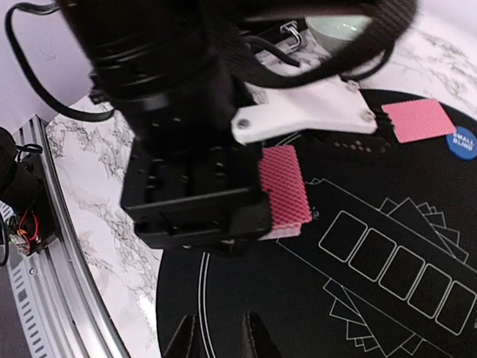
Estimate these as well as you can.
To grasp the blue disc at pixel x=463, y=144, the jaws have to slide right.
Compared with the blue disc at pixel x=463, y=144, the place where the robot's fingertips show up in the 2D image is lower.
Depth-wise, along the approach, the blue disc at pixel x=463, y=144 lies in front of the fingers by 20 centimetres.
